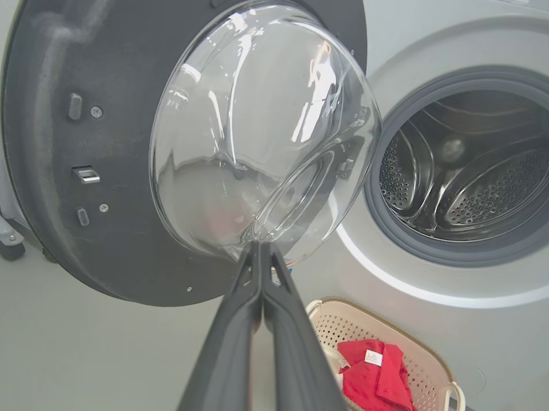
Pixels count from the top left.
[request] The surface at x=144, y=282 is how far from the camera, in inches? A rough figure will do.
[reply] Roughly 10 in.
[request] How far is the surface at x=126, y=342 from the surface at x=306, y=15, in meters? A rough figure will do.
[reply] 0.61 m or so.
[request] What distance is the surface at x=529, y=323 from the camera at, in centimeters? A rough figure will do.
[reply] That's 47 cm.
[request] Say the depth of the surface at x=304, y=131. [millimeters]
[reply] I'd say 262 mm.
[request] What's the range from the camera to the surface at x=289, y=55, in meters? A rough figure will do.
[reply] Roughly 0.24 m from the viewpoint.
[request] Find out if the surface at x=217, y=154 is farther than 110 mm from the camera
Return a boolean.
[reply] true
